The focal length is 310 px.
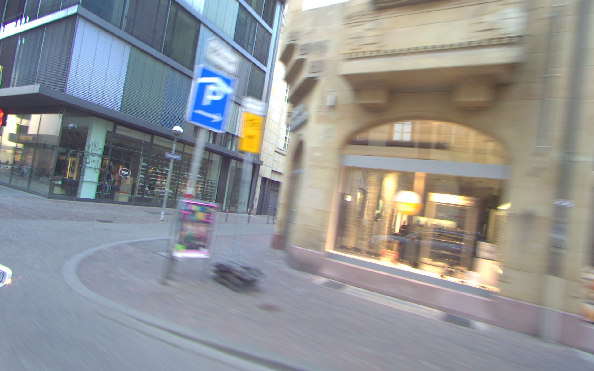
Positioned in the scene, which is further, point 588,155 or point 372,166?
point 372,166

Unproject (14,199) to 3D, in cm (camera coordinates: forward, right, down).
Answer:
(1140, -1060, 20)

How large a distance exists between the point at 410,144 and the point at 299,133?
301cm

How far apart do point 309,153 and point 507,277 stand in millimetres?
4281

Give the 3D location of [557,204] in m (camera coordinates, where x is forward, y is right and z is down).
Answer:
(4.73, 4.01, 0.16)

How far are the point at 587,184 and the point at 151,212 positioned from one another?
1502 centimetres

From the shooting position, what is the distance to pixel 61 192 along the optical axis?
45.9 ft

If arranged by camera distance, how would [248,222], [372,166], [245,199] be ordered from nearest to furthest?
[372,166] < [248,222] < [245,199]

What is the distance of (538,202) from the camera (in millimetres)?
4848

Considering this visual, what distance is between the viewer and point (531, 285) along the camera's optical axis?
4.77 metres

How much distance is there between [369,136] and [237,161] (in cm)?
1543

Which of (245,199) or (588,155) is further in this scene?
(245,199)

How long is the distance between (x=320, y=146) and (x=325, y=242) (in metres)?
2.04

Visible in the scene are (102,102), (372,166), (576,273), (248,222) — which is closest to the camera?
(576,273)

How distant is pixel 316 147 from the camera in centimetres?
685

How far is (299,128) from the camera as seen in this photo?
8.16m

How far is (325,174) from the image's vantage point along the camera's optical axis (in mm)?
6671

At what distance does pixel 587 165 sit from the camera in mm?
4595

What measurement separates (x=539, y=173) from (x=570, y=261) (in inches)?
52.9

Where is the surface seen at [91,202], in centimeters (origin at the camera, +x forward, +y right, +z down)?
(1392, -944, 40)

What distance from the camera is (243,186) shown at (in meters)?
24.4

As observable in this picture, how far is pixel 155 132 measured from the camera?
51.9ft

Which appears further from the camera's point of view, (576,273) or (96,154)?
(96,154)
